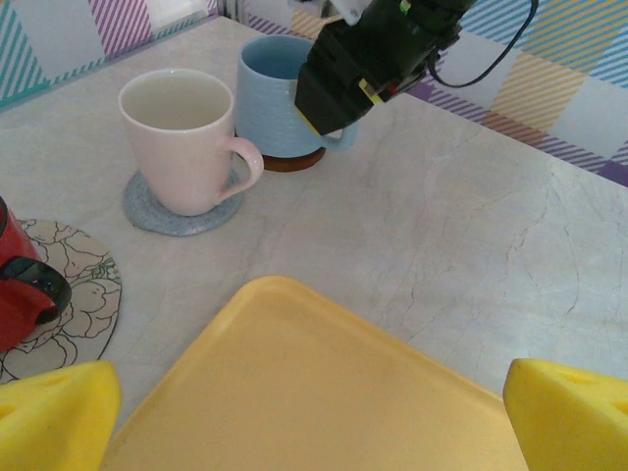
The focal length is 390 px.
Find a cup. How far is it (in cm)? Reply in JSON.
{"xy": [178, 110], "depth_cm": 31.5}
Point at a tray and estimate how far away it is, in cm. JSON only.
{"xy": [288, 383], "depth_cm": 26.6}
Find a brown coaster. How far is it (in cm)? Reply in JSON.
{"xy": [276, 164], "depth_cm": 39.9}
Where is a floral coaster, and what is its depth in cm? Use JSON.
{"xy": [77, 338], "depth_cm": 26.7}
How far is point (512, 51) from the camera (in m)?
0.510
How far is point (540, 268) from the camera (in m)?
0.367
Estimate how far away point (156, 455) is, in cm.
22.8
